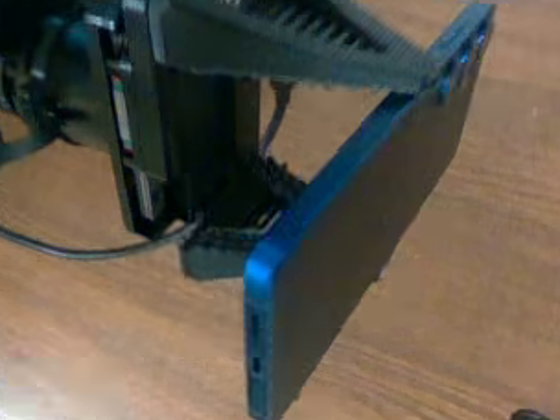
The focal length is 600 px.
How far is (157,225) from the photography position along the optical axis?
0.786ft

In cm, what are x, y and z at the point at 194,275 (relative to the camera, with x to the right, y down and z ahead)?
(-3.5, 2.7, 24.0)

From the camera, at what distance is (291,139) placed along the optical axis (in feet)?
1.704

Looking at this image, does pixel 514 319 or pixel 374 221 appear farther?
pixel 514 319

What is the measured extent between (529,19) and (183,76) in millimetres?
399

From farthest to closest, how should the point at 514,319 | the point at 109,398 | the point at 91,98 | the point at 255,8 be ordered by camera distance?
1. the point at 109,398
2. the point at 514,319
3. the point at 91,98
4. the point at 255,8

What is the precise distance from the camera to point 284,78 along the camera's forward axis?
17.4cm

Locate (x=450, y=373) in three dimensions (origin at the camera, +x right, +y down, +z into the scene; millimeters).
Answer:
(115, 111, 414)

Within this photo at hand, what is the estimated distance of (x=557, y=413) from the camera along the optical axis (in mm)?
387

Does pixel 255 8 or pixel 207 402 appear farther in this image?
pixel 207 402

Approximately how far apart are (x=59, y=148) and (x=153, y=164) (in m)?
0.425

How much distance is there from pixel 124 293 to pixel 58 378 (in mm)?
91

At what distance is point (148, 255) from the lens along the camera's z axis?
51.5 cm

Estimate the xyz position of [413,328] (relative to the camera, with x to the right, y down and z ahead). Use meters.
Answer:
(0.094, 0.084, 0.431)

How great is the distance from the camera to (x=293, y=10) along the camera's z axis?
194 mm

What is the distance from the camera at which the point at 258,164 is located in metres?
0.260

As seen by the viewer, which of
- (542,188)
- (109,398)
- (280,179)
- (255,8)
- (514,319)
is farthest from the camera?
(109,398)

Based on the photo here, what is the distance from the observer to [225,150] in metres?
0.242

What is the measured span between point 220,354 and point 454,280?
184 mm

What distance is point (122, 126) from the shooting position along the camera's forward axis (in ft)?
0.675

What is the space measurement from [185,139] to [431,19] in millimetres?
382

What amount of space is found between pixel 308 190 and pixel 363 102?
1.245 feet

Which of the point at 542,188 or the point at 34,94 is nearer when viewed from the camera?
the point at 34,94
